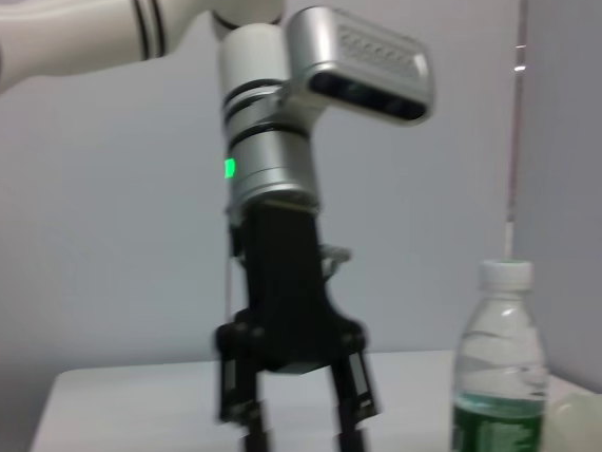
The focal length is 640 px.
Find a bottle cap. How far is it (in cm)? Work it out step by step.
Location: (500, 275)
Endpoints: (506, 260), (506, 290)
Size in pixels = 290 − 260 = 30 px
Actual size ≈ 2.0 cm
Depth = focal length × actual size ÷ size in pixels = 640 × 2.0 ÷ 30 = 42.7 cm
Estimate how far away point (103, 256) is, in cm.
81.6
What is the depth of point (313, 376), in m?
0.780
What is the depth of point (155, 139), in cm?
81.3
